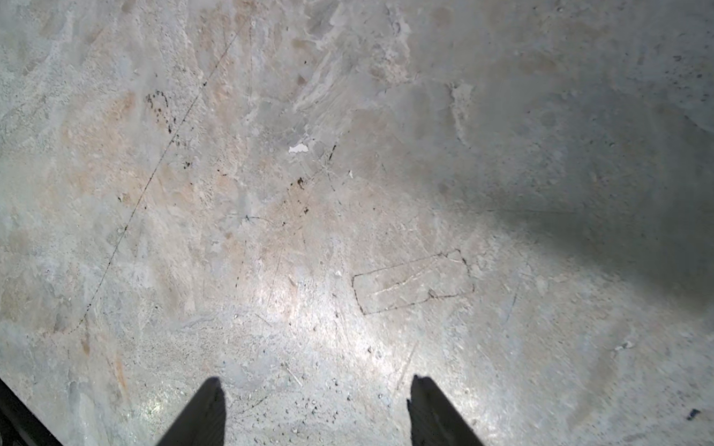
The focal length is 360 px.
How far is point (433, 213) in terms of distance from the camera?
0.167 meters

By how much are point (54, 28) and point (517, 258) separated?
34.7 cm

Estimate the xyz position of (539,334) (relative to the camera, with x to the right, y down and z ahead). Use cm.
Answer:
(7.2, 4.1, 16.0)

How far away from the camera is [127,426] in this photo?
0.259m

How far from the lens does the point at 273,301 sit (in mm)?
202

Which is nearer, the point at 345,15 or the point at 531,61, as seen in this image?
the point at 531,61

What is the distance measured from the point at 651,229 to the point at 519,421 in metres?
0.087

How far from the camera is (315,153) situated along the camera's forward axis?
182 millimetres

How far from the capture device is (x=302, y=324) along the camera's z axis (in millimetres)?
197

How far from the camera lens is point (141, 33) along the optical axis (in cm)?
21.3

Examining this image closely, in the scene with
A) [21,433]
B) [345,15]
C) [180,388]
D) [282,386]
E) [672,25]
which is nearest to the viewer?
[672,25]

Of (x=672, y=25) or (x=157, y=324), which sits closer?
(x=672, y=25)

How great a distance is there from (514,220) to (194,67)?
0.617 feet

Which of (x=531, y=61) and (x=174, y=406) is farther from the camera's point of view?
(x=174, y=406)

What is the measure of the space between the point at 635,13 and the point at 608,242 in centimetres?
7.7

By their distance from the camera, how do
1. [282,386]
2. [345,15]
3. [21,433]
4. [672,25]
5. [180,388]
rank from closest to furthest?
[672,25]
[345,15]
[282,386]
[180,388]
[21,433]

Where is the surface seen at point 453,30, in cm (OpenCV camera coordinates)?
(4.0, -7.8, 15.5)

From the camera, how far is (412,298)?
175mm

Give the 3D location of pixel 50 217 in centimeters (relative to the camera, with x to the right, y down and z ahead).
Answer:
(-25.2, -0.4, 26.8)

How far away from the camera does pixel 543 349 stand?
0.160m

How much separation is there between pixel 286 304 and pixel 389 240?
68 mm

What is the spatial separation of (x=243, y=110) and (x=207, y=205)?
0.193ft

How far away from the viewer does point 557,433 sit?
0.163 m
